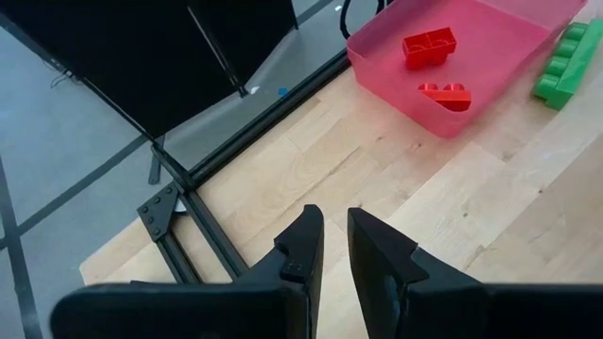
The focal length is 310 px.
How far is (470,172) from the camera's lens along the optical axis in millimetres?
367

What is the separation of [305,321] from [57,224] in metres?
2.196

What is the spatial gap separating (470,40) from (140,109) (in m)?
1.426

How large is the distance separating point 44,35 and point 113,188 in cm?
93.6

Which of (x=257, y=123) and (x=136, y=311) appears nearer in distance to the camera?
(x=136, y=311)

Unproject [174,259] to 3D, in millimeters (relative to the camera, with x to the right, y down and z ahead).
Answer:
(-169, 114, 397)

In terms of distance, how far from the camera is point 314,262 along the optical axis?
7.0 cm

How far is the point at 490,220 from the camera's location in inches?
13.37

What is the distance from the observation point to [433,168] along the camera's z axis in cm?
38.1

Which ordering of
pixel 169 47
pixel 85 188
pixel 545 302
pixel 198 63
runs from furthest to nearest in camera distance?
1. pixel 85 188
2. pixel 198 63
3. pixel 169 47
4. pixel 545 302

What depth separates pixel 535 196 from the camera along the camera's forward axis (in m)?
0.339

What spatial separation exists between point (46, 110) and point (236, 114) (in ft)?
4.949

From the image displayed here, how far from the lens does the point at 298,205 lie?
1.317 feet

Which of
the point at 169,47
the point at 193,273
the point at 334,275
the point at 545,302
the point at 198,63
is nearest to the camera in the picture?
the point at 545,302

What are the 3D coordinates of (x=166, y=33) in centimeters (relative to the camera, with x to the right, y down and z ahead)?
(-60.7, -61.3, 133.5)

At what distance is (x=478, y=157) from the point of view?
14.69 inches

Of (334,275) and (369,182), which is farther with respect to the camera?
(369,182)

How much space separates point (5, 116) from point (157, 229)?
2.797m

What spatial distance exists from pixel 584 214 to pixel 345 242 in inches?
10.08

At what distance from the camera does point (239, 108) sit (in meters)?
1.860

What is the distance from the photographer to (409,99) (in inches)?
15.13

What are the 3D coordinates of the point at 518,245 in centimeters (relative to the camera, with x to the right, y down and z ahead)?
(22.9, 7.8, 32.2)

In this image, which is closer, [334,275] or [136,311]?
[136,311]
